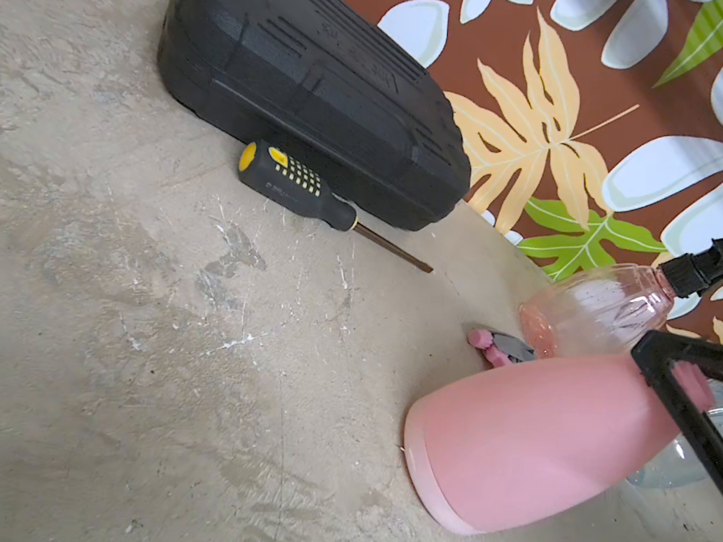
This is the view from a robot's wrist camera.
Quick question, how long is the opaque pink cone-shaped bottle at <527, 437>? ~12.6 cm
How far are the black case at <275, 61> and the opaque pink cone-shaped bottle at <527, 437> from each other? ~23.9 cm
